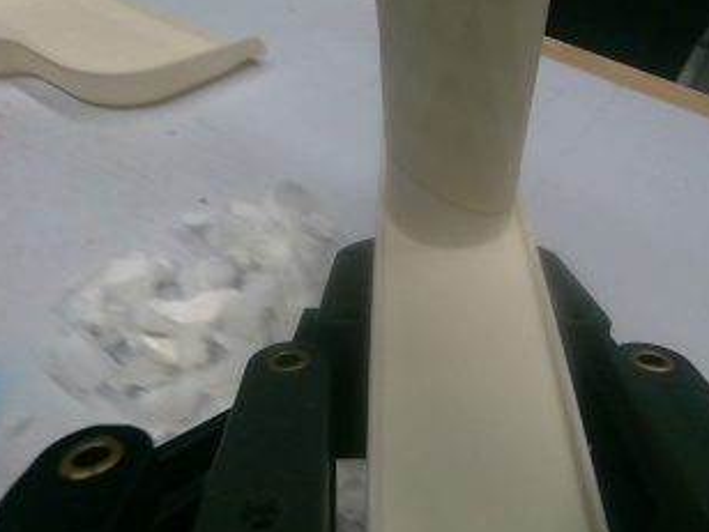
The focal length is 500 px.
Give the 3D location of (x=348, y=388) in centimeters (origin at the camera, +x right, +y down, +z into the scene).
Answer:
(-0.1, 1.9, 7.8)

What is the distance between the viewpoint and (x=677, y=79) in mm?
1366

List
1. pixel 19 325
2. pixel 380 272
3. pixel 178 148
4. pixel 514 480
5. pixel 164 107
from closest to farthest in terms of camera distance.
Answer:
1. pixel 514 480
2. pixel 380 272
3. pixel 19 325
4. pixel 178 148
5. pixel 164 107

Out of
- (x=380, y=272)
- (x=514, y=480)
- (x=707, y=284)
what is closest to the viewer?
(x=514, y=480)

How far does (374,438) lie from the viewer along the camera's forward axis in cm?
6.8

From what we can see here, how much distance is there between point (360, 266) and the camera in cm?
9.9

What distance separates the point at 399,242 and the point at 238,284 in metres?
0.102

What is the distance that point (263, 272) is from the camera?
18.6 centimetres

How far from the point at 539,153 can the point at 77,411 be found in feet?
0.776

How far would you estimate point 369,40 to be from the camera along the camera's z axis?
0.349 m

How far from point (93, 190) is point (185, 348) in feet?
0.330

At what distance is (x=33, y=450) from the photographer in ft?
0.463

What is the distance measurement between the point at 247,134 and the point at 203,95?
0.045 metres

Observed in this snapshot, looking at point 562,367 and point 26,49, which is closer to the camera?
point 562,367

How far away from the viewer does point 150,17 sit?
0.334 metres

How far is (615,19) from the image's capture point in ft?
4.731

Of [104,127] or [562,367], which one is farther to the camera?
[104,127]

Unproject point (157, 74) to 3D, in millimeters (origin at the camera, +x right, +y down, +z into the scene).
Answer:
(-96, -94, 256)

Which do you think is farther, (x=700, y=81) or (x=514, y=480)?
(x=700, y=81)

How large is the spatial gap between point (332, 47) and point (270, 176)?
149 millimetres

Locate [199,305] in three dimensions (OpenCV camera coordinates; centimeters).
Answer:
(-5.1, 1.3, 17.0)

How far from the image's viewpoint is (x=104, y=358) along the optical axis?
15.9 cm

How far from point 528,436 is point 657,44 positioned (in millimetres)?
1708
